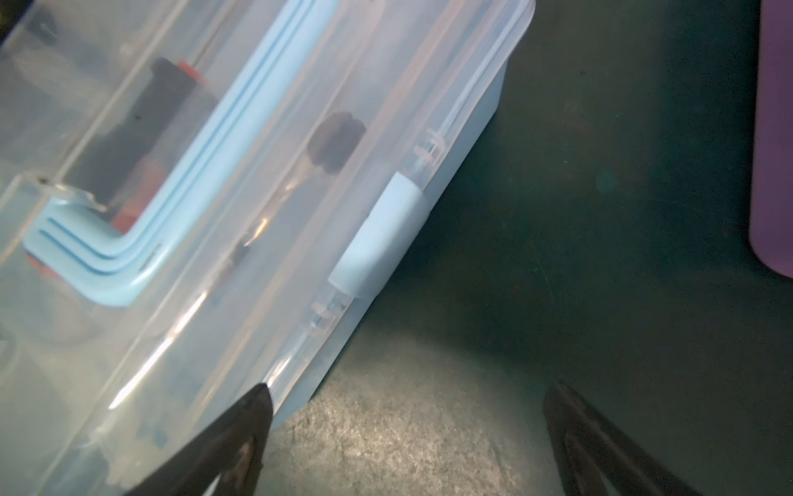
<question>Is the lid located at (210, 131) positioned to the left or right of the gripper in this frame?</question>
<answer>left</answer>
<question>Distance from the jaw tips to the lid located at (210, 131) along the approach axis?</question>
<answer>~32mm</answer>
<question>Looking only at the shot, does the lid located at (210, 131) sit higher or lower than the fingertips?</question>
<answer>higher</answer>
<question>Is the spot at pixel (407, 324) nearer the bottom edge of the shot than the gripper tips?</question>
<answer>no</answer>
